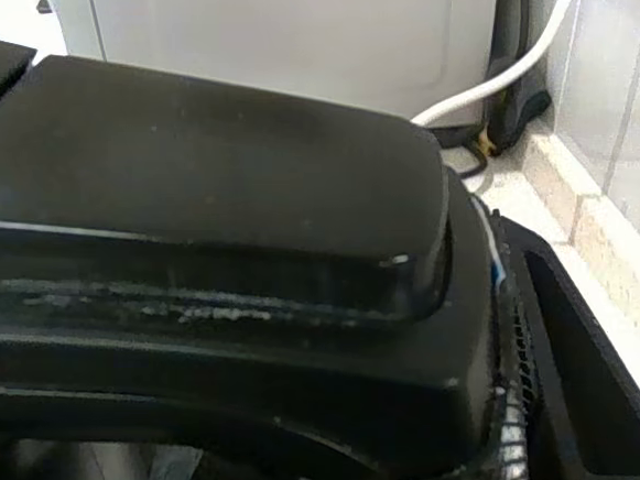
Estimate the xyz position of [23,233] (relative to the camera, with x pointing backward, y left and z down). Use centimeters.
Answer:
(-5.6, 2.3, 0.0)

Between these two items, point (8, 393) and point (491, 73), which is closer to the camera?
point (8, 393)

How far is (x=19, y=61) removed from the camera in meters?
0.076

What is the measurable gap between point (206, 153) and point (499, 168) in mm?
584

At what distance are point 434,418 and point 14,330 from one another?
0.111 feet

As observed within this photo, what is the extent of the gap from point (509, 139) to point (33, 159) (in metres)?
0.587

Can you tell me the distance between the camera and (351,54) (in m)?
0.581

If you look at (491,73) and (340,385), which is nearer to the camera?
(340,385)

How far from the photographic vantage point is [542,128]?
0.592 m

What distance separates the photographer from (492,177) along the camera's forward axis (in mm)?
617

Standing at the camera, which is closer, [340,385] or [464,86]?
[340,385]

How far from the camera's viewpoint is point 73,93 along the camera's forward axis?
7.5cm

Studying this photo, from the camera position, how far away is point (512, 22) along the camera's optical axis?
0.577 metres

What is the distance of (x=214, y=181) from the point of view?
0.064 m

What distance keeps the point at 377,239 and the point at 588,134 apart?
50.8 cm

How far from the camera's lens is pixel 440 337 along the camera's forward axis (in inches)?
2.34

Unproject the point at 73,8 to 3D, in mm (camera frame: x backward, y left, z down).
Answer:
(-532, 176, -166)

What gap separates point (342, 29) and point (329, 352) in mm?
539

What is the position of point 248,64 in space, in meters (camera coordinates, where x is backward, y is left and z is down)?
(-0.574, 0.055, -0.138)

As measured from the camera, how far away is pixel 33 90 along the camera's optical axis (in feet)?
0.243

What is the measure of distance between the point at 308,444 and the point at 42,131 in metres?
0.038
